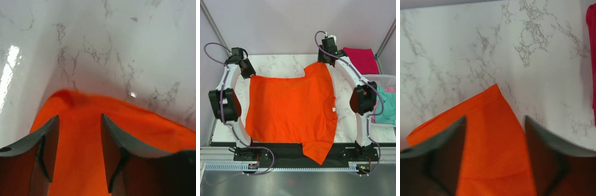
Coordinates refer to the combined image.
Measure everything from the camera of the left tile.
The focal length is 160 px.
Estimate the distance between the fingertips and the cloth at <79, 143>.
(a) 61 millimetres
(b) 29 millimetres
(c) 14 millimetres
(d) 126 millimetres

d

